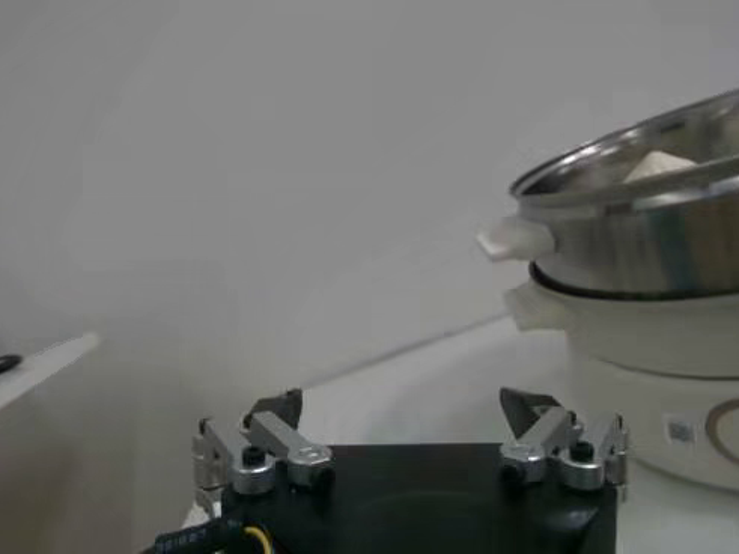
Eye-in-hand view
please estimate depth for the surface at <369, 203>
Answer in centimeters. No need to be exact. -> Approx. 70 centimeters.
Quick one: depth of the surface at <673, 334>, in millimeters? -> Approx. 294 millimeters.
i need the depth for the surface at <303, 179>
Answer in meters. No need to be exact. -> Approx. 0.69 meters.
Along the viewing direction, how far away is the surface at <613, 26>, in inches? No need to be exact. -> Approx. 26 inches.
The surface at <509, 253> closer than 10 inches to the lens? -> No.
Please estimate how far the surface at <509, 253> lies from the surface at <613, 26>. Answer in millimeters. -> Approx. 486 millimeters.
